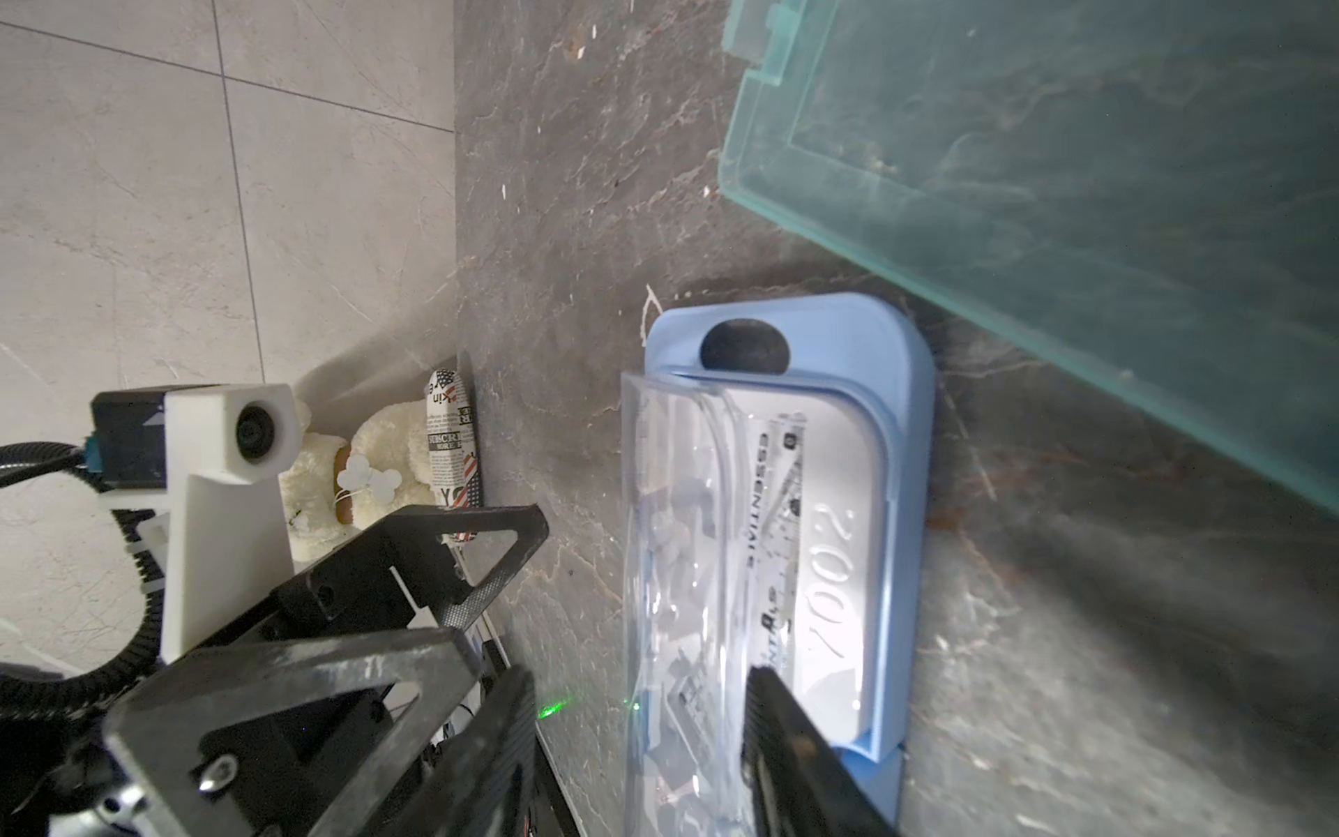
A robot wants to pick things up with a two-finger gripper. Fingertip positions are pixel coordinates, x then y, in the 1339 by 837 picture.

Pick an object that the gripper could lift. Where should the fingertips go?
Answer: [[770, 263], [826, 175]]

